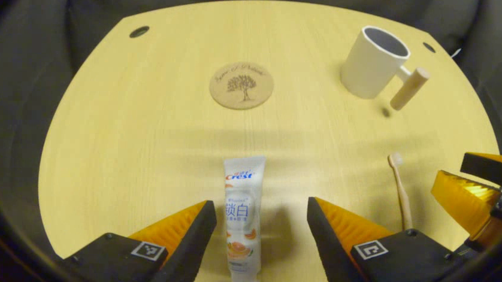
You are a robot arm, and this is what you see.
### If a hand at the photo's centre retreats from the white cylindrical cup, does it go left or right?
(1) right
(2) left
(2)

### If the robot was trying to centre the white cylindrical cup, did its aim overshoot to the right?
(1) yes
(2) no
(2)

